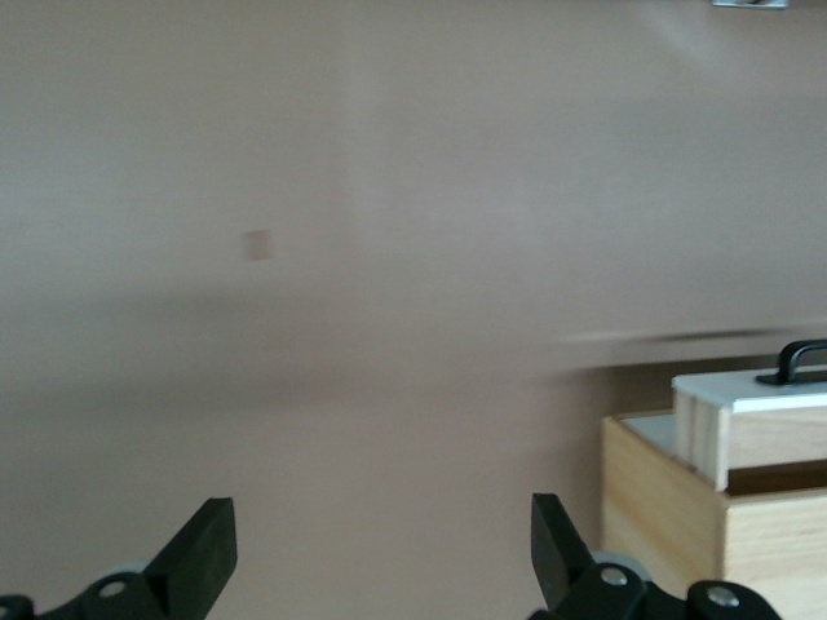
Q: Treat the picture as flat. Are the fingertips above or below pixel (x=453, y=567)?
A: above
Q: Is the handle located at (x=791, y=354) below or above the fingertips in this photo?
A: above
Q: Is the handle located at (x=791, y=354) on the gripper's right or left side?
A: right
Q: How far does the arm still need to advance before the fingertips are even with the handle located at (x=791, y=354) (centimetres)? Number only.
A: 27.8
